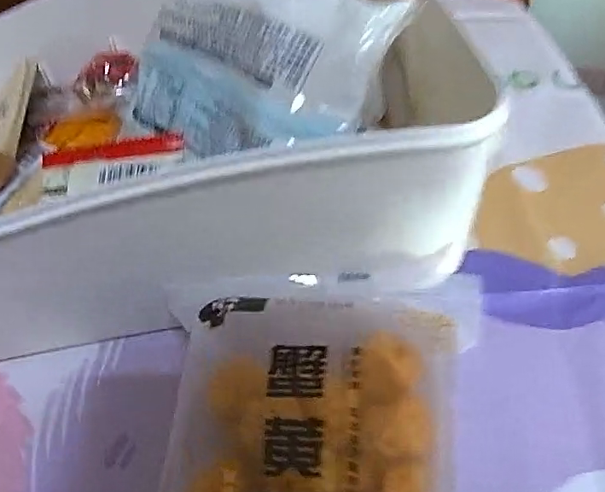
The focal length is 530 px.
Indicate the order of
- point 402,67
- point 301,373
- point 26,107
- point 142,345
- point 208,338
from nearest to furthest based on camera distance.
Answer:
point 301,373, point 208,338, point 142,345, point 402,67, point 26,107

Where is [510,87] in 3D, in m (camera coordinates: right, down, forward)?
(0.122, -0.101, 0.288)

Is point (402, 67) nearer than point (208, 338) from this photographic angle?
No

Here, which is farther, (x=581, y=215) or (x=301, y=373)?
(x=581, y=215)

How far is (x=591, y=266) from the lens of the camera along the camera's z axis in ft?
0.660

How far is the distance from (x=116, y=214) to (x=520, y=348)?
0.149m

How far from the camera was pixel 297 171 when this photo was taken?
0.466 ft

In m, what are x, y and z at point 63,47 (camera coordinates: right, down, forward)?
(-0.168, -0.153, 0.333)

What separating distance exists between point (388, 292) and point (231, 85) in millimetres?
110

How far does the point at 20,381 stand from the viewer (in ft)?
0.692

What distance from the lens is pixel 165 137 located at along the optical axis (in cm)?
23.5

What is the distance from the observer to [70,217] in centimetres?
14.5

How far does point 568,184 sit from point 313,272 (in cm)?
14.3

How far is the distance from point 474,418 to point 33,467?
0.583 ft

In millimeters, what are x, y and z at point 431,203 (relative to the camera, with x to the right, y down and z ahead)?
(39, -14, 158)

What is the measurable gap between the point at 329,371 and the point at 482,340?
0.077m

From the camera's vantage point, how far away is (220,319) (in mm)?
163

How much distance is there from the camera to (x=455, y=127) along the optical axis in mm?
134

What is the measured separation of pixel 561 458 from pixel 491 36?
0.943ft

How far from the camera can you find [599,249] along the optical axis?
0.206m

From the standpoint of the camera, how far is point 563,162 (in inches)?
9.54

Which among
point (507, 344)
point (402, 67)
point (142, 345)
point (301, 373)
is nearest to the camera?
point (301, 373)
